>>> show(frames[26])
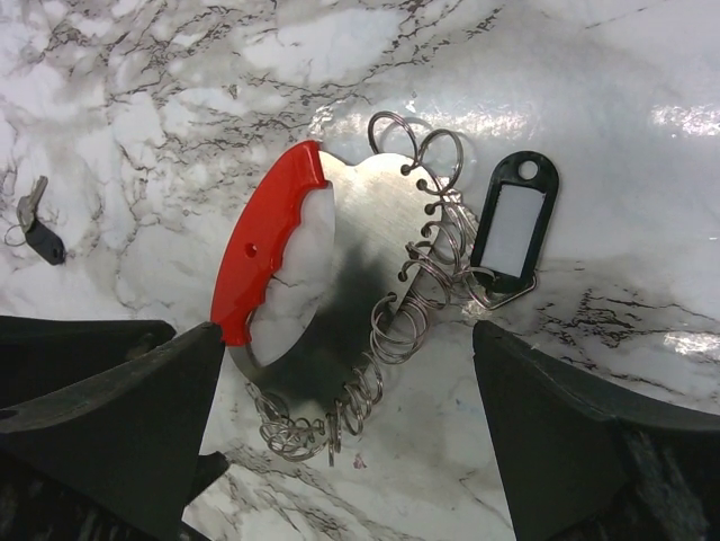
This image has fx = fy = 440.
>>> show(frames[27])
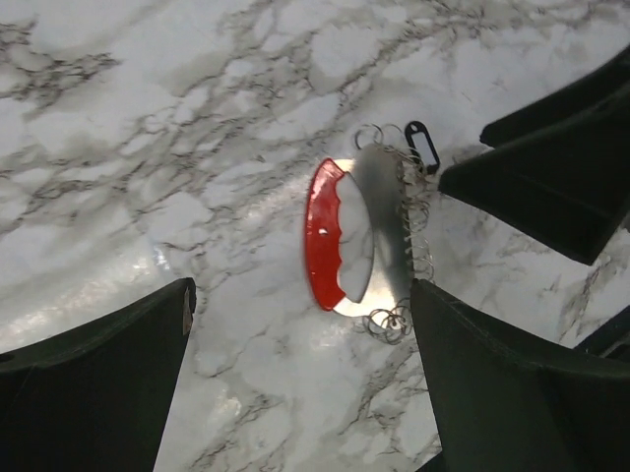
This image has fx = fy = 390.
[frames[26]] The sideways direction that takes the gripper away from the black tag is right.
